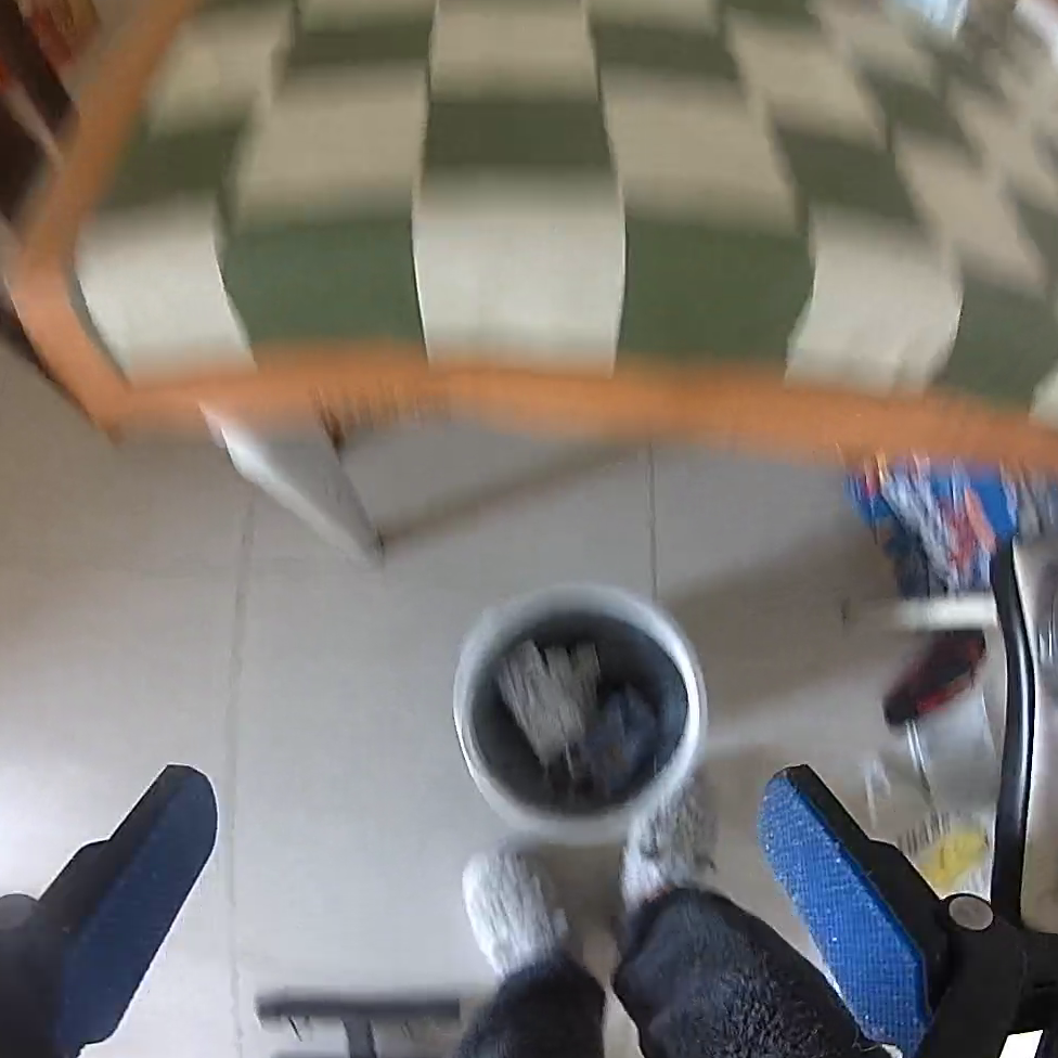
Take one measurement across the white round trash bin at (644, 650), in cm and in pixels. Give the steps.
True size ≈ 25.1 cm
Opposite edges: (464, 754), (701, 675)
Apparent size = sqrt((701 - 464)^2 + (754 - 675)^2) = 250 px
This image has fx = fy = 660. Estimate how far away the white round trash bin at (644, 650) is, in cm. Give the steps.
Depth = focal length * true size / apparent size = 660 * 25.1 / 250 = 66.3 cm
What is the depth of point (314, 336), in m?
0.254
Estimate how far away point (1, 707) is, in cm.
90.4
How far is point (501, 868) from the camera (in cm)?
80.9
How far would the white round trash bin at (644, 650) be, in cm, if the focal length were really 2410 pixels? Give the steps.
Depth = focal length * true size / apparent size = 2410 * 25.1 / 250 = 242.0 cm
